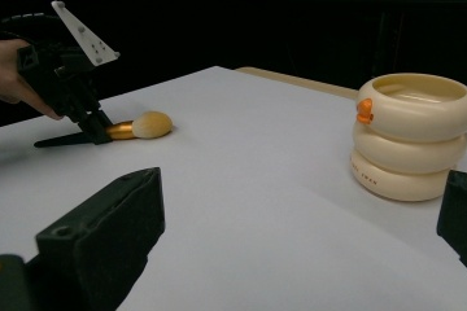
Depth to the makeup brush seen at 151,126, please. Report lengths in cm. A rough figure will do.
40 cm
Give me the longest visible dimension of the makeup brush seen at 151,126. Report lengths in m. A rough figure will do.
0.09 m
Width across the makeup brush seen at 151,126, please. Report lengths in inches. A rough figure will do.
1 in
